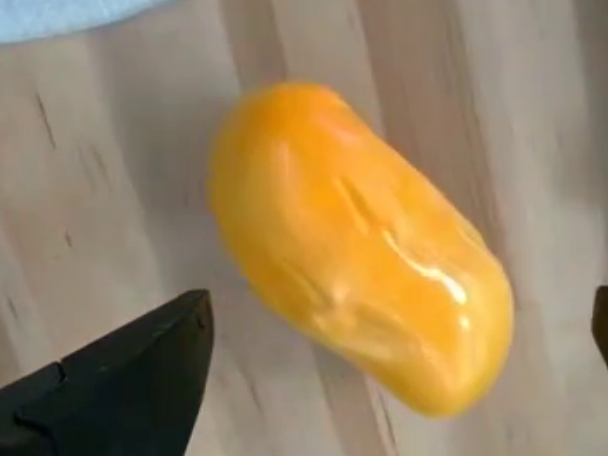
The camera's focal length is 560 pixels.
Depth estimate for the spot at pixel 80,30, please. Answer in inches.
7.2
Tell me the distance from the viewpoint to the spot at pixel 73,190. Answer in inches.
7.7
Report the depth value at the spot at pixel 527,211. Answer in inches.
7.8
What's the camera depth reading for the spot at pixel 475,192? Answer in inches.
7.7
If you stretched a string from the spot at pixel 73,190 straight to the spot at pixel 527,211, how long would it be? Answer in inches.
6.3
